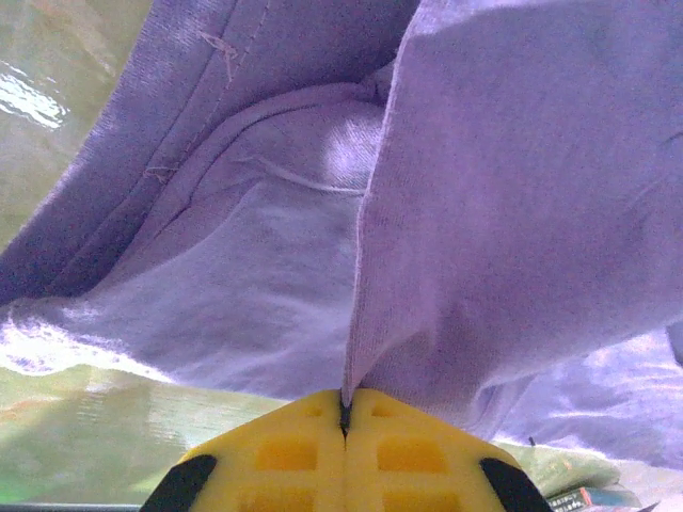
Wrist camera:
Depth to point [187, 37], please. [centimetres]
8.7 centimetres

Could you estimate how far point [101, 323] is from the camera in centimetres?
9.5 centimetres

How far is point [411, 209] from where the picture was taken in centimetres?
11.4 centimetres

